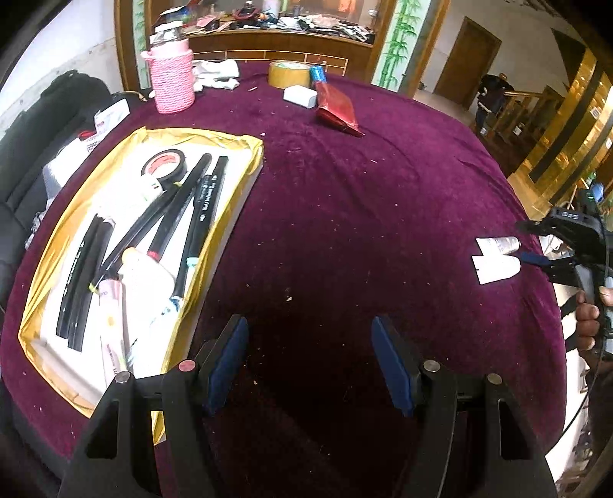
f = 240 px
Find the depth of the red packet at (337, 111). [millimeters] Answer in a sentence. Along the camera's viewing axis, the red packet at (337, 111) is 329 millimeters out.
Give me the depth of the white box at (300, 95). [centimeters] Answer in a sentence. The depth of the white box at (300, 95) is 35.9 centimeters.
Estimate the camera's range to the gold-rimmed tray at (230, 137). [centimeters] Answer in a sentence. From where the picture was taken, the gold-rimmed tray at (230, 137) is about 22.5 centimeters away.
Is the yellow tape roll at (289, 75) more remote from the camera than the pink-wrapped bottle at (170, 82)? yes
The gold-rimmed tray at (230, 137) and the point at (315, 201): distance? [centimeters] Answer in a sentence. The estimated distance from the point at (315, 201) to the gold-rimmed tray at (230, 137) is 12.1 centimeters.
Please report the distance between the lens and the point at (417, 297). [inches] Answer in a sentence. The range from the camera to the point at (417, 297) is 8.4 inches.
